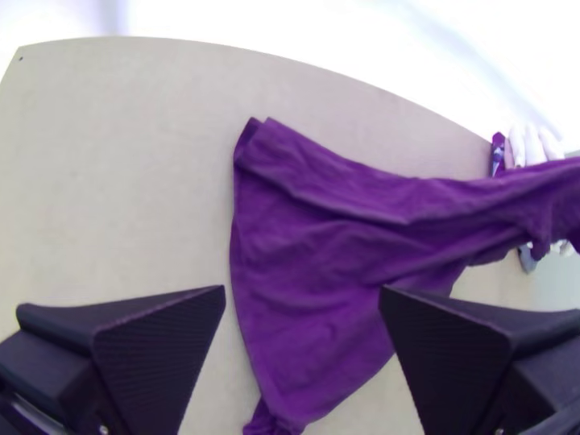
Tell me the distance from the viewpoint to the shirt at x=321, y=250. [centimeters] 30
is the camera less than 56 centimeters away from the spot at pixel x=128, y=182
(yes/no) Yes.
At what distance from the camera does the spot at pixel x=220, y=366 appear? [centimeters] 25
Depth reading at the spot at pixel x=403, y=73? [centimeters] 46
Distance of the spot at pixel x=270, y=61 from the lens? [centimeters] 33
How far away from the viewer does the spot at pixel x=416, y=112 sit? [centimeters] 42
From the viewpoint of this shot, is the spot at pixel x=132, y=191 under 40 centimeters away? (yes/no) Yes.
